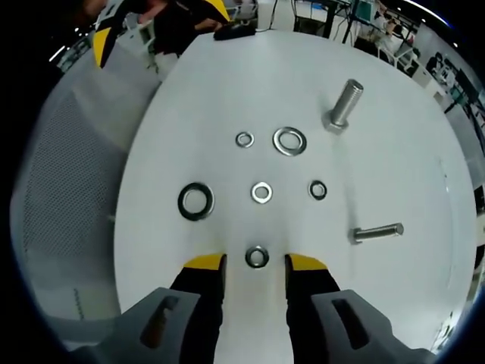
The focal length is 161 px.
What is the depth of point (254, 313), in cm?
10.6
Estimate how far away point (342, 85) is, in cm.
20.0
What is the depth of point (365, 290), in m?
0.104
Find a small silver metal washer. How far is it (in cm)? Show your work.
Position in the image: (257, 257)
Edge pixels: (244, 259), (269, 254)
Span in the image = sqrt((269 - 244)^2 + (259 - 254)^2) = 25 px
Physical span: about 2.0 cm
Depth = focal length * physical span / span in the image = 161 * 2.0 / 25 = 12.9 cm
